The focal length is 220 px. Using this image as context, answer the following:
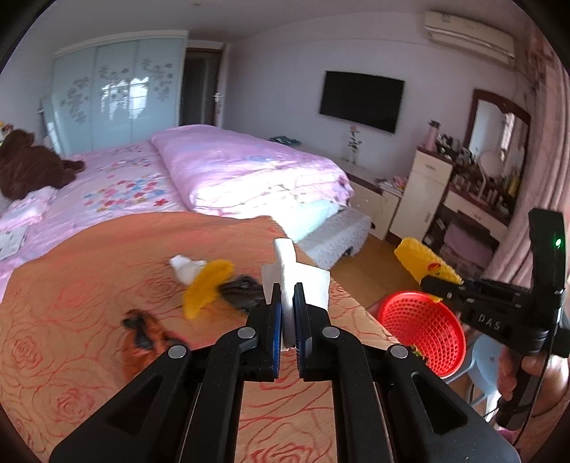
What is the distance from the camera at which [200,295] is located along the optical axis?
0.22 metres

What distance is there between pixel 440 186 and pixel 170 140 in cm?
180.5

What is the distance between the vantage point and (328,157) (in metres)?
2.12

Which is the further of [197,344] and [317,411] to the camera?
[197,344]

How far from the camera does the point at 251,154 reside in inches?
39.24

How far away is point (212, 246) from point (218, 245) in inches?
0.47

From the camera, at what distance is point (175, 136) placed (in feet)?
4.31

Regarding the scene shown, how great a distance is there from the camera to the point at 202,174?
715 mm

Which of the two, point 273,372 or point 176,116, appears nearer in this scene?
point 273,372

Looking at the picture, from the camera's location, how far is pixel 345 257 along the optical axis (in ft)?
4.57

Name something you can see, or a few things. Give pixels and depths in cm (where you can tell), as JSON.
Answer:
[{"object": "white folded tissue", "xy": [298, 276]}, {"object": "black wrapper", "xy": [242, 292], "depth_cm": 23.2}, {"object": "crumpled white tissue", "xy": [185, 267], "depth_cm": 27.7}, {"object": "basket", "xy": [424, 333], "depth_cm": 39.7}, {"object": "net", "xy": [424, 262]}, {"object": "orange rose-patterned table", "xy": [89, 285]}]

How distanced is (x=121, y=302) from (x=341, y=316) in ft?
0.98

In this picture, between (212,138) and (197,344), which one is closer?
(197,344)

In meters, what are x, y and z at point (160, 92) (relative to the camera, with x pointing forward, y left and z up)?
(2.439, 1.920, 2.237)

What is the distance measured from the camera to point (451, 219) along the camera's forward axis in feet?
4.42

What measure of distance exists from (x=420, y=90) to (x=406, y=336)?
192.3 cm

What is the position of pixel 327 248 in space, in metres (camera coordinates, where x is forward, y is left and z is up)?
(1.057, -0.208, -0.053)

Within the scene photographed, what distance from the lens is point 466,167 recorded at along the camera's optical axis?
1168mm
